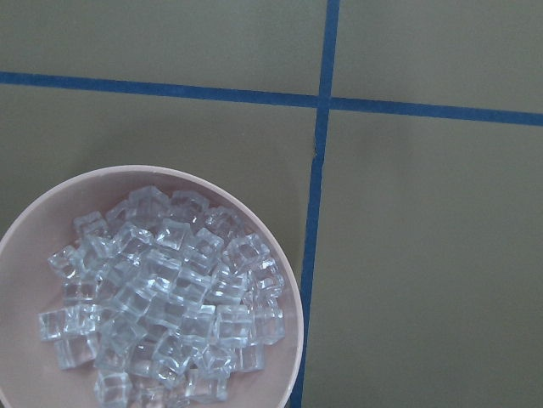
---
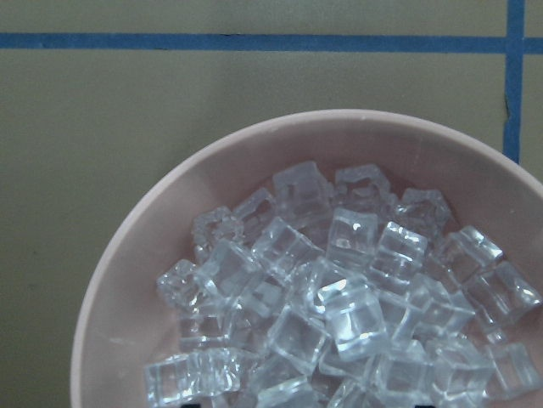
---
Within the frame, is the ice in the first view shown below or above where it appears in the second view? below
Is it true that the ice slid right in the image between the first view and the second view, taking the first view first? yes
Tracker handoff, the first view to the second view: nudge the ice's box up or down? up
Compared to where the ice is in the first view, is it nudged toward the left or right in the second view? right
